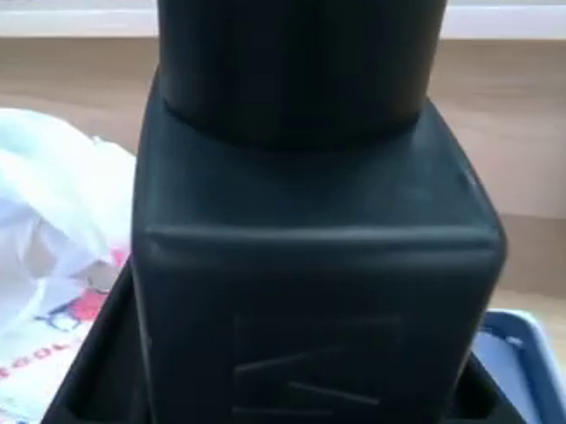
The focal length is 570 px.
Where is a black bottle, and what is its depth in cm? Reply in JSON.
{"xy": [320, 242], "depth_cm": 5.3}
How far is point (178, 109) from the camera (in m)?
0.06
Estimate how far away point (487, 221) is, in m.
0.05
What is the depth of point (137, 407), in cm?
8.1
